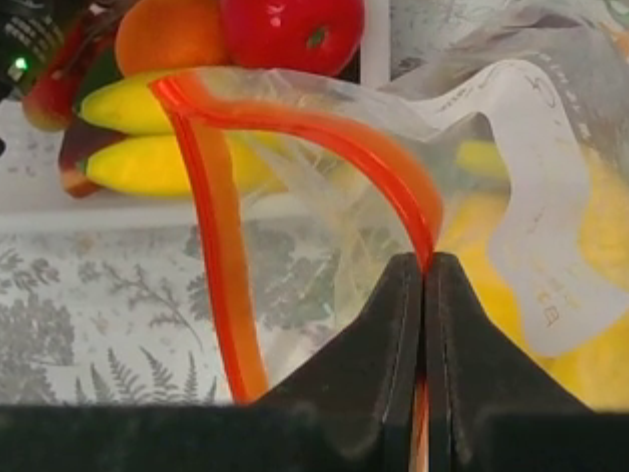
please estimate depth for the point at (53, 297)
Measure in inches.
26.0 in, roughly.
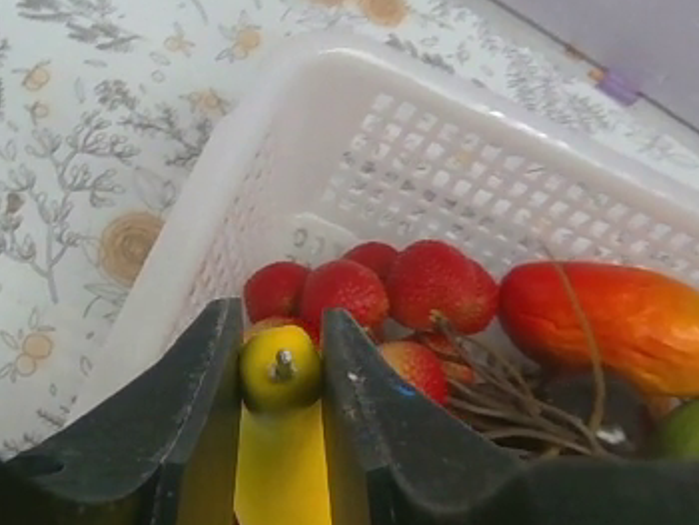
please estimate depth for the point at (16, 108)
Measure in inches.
15.0 in, roughly.
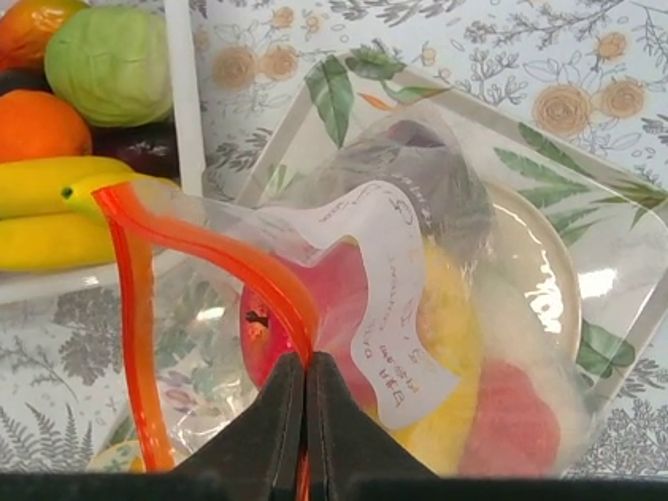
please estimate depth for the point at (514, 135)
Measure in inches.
17.9 in, roughly.
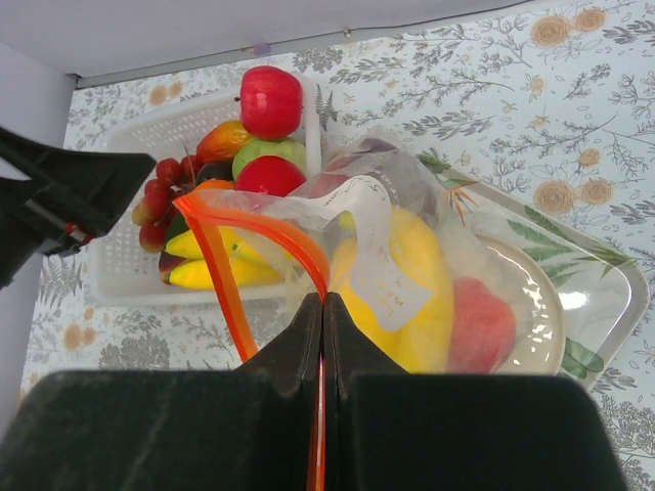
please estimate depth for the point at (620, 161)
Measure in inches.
16.6 in, roughly.
